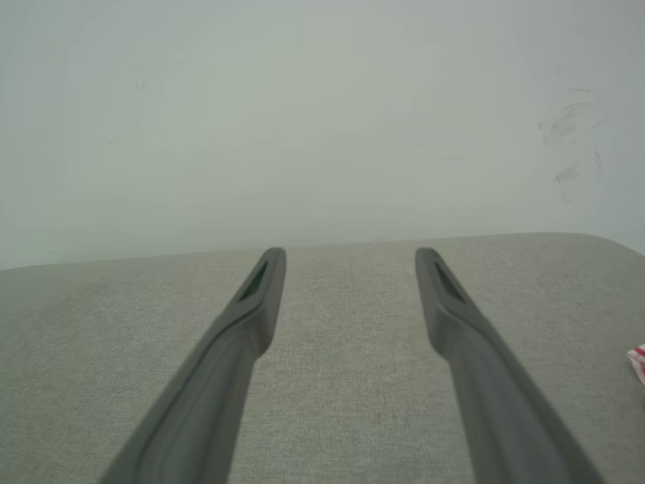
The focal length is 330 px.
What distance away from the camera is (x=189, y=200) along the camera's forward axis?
0.691 meters

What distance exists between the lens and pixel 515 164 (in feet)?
1.861

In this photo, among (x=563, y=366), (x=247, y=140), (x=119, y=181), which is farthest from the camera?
(x=119, y=181)

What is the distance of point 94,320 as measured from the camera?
0.371m

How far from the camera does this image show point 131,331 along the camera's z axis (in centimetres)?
34.2

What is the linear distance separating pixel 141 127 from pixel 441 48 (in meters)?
0.553

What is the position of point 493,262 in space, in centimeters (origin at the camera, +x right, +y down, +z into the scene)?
(20.0, 2.4, 37.2)

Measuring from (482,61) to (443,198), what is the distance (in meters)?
0.236

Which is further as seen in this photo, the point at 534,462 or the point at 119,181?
the point at 119,181

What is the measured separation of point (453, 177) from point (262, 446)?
0.535m

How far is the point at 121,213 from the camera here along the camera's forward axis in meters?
0.730

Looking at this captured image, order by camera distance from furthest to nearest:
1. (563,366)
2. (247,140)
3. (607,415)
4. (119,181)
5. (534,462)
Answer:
1. (119,181)
2. (247,140)
3. (563,366)
4. (607,415)
5. (534,462)

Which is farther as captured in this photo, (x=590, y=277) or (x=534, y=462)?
(x=590, y=277)

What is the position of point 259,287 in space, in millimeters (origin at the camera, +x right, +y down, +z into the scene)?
(-17, 12, 92)

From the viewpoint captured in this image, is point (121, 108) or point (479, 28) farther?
point (121, 108)

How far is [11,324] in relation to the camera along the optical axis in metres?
0.392

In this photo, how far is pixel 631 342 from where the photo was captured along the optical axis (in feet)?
0.796

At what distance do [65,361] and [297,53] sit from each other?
51.7cm

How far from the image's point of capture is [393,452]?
200 millimetres

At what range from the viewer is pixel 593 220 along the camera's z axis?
58.9cm

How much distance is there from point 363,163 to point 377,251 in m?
0.230

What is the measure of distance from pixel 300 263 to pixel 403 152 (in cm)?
29.9

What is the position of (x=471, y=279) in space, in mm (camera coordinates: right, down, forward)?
(162, 41, 347)
